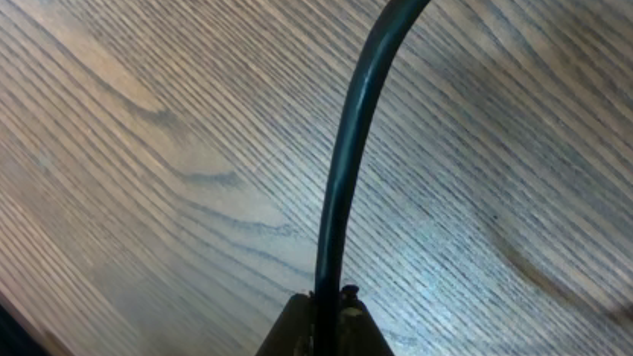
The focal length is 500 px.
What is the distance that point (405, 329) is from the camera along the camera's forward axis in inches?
7.46

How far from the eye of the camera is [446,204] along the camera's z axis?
0.538ft

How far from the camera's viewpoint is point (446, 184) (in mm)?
162

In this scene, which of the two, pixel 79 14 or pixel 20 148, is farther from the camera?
pixel 20 148

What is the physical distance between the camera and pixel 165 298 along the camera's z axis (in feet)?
0.811

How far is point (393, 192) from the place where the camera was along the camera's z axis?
6.76 inches

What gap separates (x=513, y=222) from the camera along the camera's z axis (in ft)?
0.512

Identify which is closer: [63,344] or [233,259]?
[233,259]

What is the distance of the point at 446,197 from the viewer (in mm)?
163

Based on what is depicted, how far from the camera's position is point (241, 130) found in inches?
7.55

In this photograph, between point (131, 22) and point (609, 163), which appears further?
point (131, 22)

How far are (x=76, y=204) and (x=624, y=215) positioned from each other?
23.9cm

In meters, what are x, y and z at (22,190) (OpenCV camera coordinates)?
(-0.158, 0.007, 0.271)

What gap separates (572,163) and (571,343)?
62mm

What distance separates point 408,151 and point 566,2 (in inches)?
2.53

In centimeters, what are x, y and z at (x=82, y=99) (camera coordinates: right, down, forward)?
(-10.6, -3.6, 22.5)

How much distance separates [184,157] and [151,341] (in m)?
0.112
